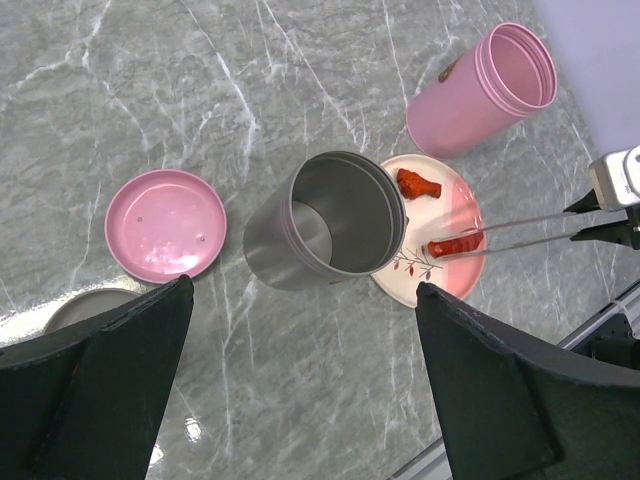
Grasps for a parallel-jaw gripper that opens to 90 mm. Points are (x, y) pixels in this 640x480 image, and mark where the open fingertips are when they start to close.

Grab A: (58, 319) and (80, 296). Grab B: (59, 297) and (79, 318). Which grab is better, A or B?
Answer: B

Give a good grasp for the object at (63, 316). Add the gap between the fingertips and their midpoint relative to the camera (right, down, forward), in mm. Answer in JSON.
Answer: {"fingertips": [[53, 299], [79, 318]], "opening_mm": 27, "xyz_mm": [-227, 60, 349]}

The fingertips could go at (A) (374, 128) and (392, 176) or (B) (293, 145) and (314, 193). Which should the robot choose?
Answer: B

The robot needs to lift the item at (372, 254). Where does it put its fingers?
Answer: [[258, 187], [303, 210]]

